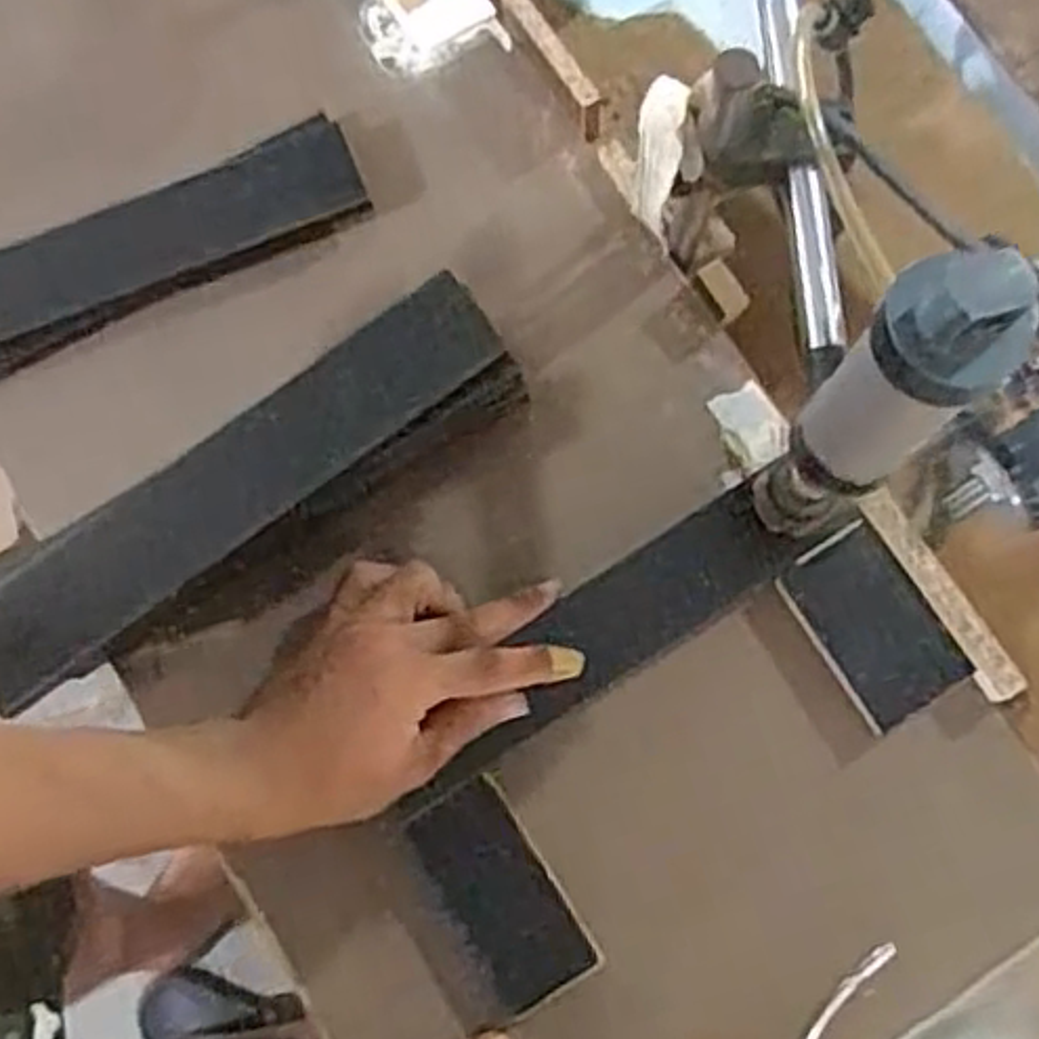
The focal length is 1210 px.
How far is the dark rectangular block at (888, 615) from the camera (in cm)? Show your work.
Edge pixels: (815, 548), (928, 708)
Real span ≈ 10.4 cm
Span in pixels = sqrt((928 - 815)^2 + (708 - 548)^2) = 196 px
Depth = focal length * real span / span in pixels = 1210 * 10.4 / 196 = 64.2 cm
